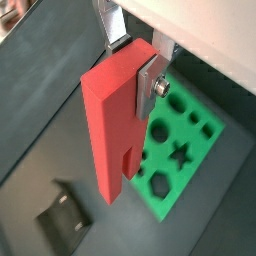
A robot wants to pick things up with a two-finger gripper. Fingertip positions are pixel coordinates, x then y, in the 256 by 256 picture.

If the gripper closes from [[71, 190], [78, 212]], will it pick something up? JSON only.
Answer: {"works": false, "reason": "too_narrow"}

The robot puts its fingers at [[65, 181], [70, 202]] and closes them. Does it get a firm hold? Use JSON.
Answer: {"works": false, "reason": "too_narrow"}

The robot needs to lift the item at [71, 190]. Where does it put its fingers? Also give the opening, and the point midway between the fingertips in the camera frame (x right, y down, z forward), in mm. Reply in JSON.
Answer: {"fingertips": [[67, 205], [83, 196]], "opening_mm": 48, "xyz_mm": [-136, 149, 420]}

